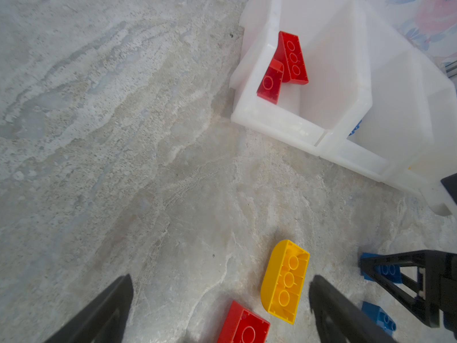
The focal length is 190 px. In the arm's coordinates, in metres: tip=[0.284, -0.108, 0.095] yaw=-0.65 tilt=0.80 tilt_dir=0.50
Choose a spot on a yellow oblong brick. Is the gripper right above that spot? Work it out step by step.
Yellow oblong brick: pixel (288, 262)
Spot straight below the gripper: (180, 260)
Offset right in the picture: about 0.103 m
Offset up in the picture: about -0.006 m
Picture right, in the arm's axes = (cos(yaw), sin(yaw)) = (cos(-0.65), sin(-0.65)) = (0.796, -0.605)
Picture up, in the arm's axes = (-sin(yaw), cos(yaw)) = (0.605, 0.796)
Move = offset right * picture right + offset up * picture up = 0.103 * (0.796, -0.605) + (-0.006) * (0.605, 0.796) = (0.078, -0.067) m
New position = tip + move = (0.284, -0.108) + (0.078, -0.067) = (0.362, -0.175) m
Distance to move = sqrt(0.078^2 + (-0.067)^2) = 0.103 m
Lined up (within 0.02 m)? 0.103 >= 0.02, so no
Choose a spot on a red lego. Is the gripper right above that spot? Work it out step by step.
Red lego: pixel (244, 326)
Spot straight below the gripper: (180, 260)
Offset right in the picture: about 0.053 m
Offset up in the picture: about -0.049 m
Picture right, in the arm's axes = (cos(yaw), sin(yaw)) = (cos(-0.65), sin(-0.65)) = (0.796, -0.605)
Picture up, in the arm's axes = (-sin(yaw), cos(yaw)) = (0.605, 0.796)
Move = offset right * picture right + offset up * picture up = 0.053 * (0.796, -0.605) + (-0.049) * (0.605, 0.796) = (0.013, -0.071) m
New position = tip + move = (0.284, -0.108) + (0.013, -0.071) = (0.297, -0.179) m
Distance to move = sqrt(0.013^2 + (-0.071)^2) = 0.072 m
Lined up (within 0.02 m)? 0.072 >= 0.02, so no
